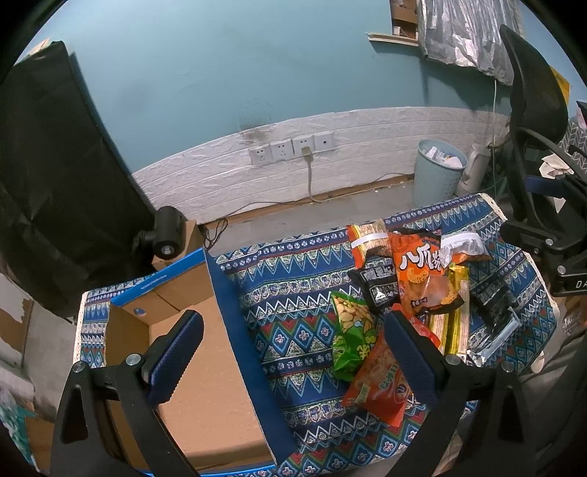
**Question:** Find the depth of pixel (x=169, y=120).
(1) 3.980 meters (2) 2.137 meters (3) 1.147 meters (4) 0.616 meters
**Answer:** 4

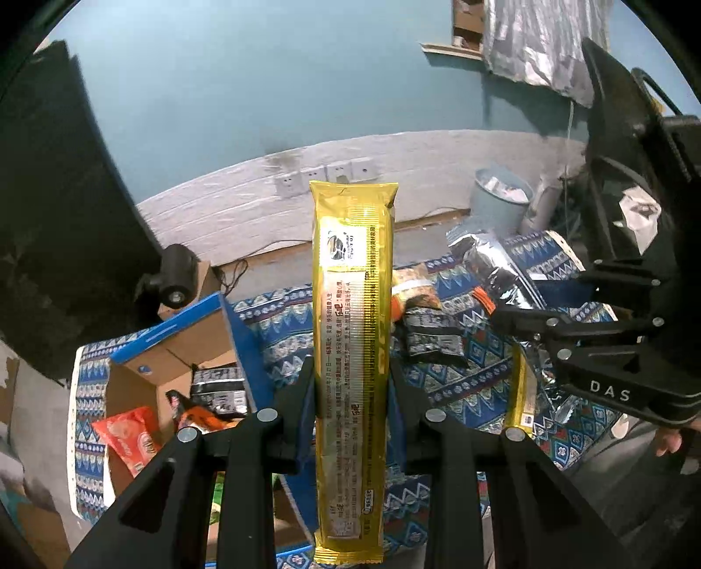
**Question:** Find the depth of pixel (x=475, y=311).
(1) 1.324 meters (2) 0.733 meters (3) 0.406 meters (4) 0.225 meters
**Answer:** 3

